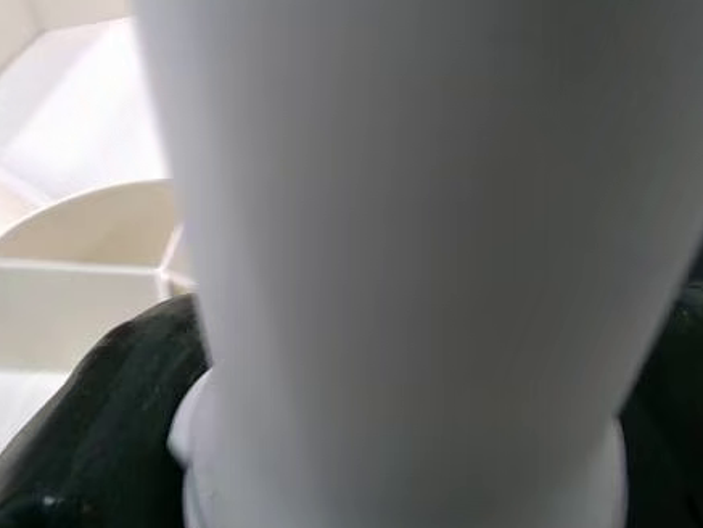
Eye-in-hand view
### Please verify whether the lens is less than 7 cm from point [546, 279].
yes

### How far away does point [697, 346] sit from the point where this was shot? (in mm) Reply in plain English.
From the lens, point [697, 346] is about 65 mm away.

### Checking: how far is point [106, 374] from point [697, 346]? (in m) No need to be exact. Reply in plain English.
The distance of point [106, 374] from point [697, 346] is about 0.06 m.

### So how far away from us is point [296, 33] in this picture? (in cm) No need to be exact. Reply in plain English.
In camera coordinates, point [296, 33] has a depth of 4 cm.

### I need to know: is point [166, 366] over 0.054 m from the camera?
yes

